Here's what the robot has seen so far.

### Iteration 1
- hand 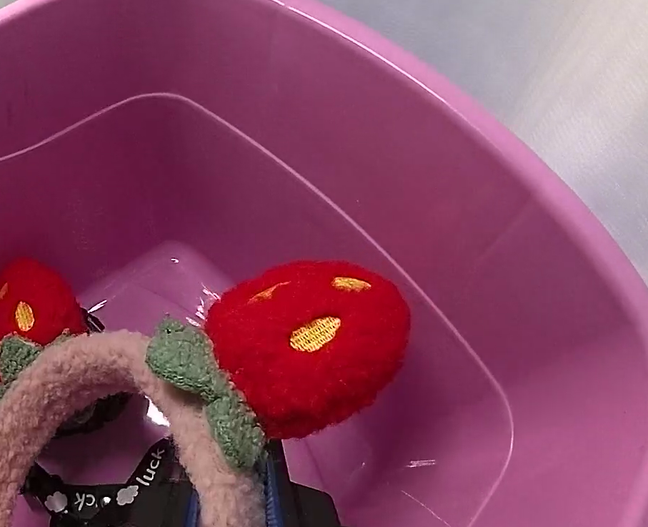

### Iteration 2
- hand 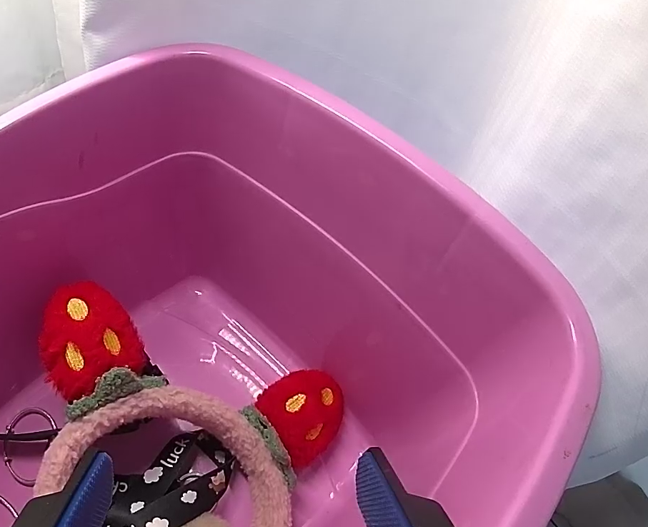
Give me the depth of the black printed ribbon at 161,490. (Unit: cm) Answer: 17.0
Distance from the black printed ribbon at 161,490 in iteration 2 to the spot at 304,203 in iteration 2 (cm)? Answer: 14.3
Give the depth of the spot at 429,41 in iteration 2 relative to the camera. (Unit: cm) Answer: 14.2
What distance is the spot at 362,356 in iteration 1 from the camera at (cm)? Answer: 10.3
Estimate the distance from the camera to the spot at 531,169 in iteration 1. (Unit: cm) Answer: 9.2
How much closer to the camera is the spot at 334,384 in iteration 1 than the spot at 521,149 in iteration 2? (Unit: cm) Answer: 5.3
